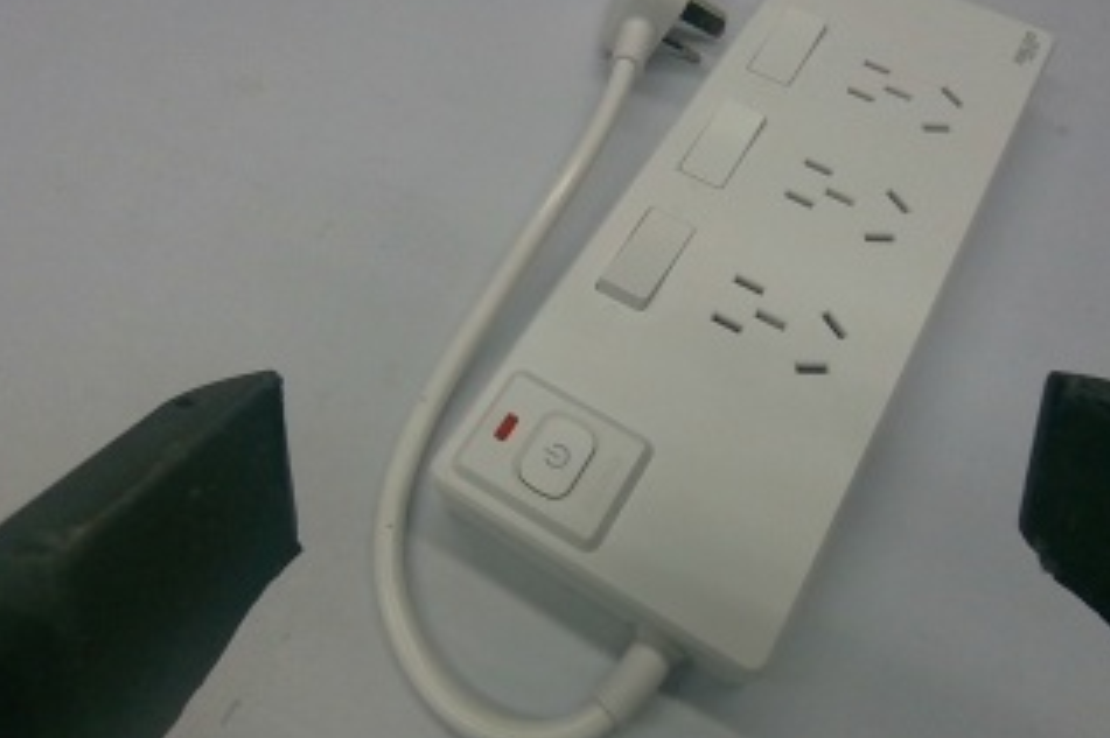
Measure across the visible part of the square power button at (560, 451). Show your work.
Actual size ≈ 1.8 cm
Edges: (535, 492), (578, 424)
Size in the image = √((578 - 535)² + (492 - 424)²) = 80 px
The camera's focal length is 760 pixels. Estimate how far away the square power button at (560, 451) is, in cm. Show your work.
Depth = focal length × actual size / size in the image = 760 × 1.8 / 80 = 17.1 cm
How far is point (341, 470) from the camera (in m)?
0.200
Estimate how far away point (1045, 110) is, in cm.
25.2
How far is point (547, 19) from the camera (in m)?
0.271
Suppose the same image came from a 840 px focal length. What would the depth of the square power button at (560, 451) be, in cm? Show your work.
Depth = focal length × actual size / size in the image = 840 × 1.8 / 80 = 18.9 cm
